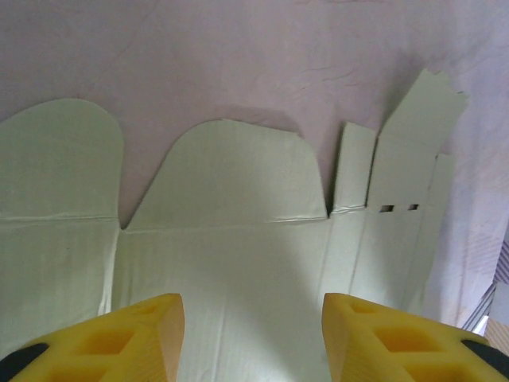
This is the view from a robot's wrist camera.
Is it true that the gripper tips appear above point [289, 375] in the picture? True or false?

True

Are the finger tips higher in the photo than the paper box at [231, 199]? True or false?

False

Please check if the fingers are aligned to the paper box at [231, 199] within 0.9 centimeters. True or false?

False

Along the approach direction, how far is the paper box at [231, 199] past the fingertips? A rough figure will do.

0.04 meters

